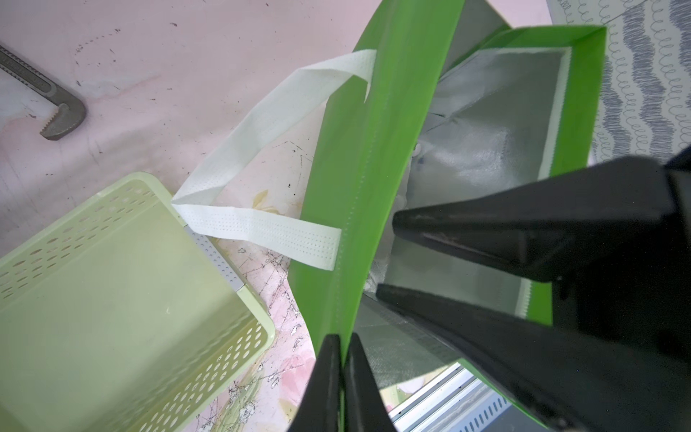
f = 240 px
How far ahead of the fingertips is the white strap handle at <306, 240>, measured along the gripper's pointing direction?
50 mm
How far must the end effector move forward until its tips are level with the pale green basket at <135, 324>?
144 mm
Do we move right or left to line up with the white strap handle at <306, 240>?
Left
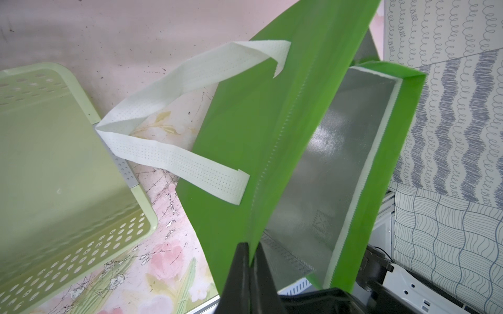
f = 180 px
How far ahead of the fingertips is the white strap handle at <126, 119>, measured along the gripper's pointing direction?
76 mm
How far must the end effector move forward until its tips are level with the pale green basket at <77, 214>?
135 mm
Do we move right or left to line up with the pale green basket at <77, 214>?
Left
